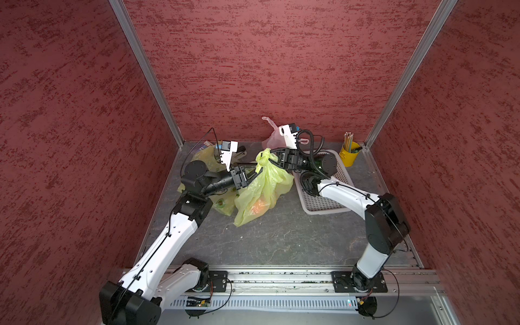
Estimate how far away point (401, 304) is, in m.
0.705
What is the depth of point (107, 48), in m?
0.693
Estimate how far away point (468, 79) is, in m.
0.657
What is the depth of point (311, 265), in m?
0.802
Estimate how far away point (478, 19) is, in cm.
62.7
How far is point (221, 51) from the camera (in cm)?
84.4
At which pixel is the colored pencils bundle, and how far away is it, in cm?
(348, 136), 102.4 cm
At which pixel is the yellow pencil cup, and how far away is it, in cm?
(349, 159), 107.1 cm
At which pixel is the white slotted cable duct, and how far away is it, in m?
(178, 302), 0.716 m
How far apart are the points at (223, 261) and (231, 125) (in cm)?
72.3
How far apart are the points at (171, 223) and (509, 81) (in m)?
0.991
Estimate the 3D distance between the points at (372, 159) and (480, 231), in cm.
64.6
